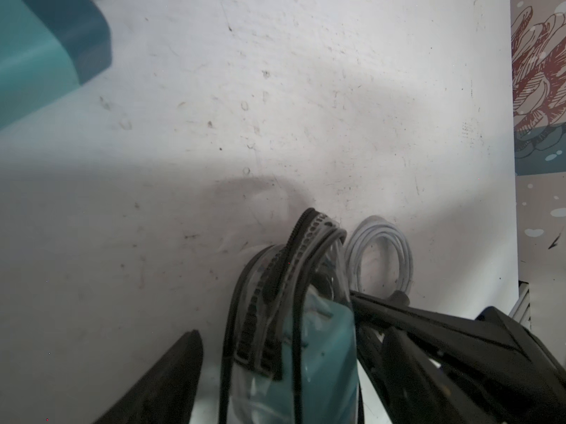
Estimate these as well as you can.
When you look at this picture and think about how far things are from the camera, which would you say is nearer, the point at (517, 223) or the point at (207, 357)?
the point at (207, 357)
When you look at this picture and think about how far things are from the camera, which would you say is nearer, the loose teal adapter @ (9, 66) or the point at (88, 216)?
the loose teal adapter @ (9, 66)
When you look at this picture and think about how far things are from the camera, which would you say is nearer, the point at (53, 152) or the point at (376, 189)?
the point at (53, 152)
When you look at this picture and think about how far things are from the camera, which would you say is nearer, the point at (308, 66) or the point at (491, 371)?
the point at (491, 371)
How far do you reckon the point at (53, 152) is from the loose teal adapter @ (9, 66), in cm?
2.8 cm
